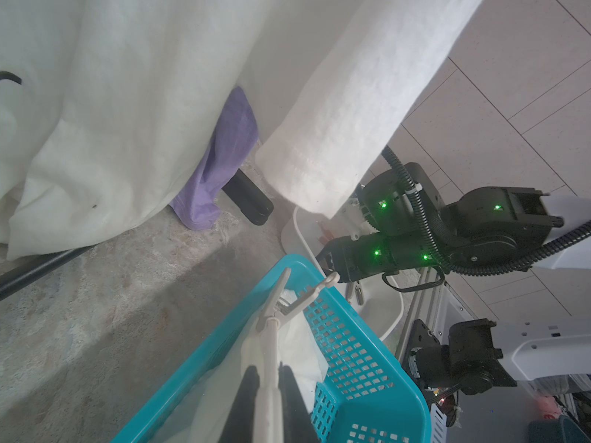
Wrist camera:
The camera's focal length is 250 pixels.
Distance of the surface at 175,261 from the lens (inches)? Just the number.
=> 12.6
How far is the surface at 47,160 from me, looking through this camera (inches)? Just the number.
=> 7.4
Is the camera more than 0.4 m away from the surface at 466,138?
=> Yes.
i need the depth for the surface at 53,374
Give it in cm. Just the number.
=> 20.3
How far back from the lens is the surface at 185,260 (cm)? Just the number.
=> 32.8
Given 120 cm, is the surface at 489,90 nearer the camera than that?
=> Yes.
